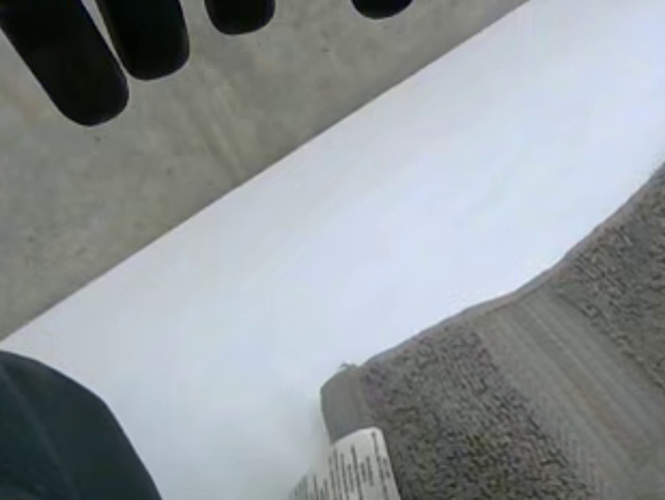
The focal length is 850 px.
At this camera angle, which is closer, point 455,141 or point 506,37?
point 455,141

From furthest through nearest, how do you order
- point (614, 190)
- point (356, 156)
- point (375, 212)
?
point (356, 156)
point (375, 212)
point (614, 190)

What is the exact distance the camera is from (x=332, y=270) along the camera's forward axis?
45.4 cm

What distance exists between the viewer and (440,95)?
0.62 m

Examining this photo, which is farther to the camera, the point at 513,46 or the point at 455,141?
the point at 513,46

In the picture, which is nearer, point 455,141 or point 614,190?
point 614,190

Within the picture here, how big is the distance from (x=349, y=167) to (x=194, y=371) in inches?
8.07

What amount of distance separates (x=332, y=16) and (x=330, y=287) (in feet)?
1.03

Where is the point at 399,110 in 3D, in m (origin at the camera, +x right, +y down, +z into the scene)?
(0.051, -0.105, 0.639)

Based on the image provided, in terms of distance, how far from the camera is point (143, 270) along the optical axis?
0.60 meters

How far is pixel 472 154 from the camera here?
1.621 ft

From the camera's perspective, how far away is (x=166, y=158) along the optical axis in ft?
2.12

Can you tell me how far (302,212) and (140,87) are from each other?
0.17m

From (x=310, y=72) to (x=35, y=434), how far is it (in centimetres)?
48.3

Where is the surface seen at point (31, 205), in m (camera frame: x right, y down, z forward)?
(-0.213, -0.031, 0.612)

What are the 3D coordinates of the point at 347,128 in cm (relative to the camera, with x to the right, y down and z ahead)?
(1.3, -9.5, 66.5)

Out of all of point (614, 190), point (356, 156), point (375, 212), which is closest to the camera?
point (614, 190)

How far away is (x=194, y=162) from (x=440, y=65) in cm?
21.4

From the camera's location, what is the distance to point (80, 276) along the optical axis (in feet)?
2.08

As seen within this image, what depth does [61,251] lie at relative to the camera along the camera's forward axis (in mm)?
628

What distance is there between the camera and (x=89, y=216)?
630 millimetres

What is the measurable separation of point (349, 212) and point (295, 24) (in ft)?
0.73

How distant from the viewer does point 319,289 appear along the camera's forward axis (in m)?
0.44
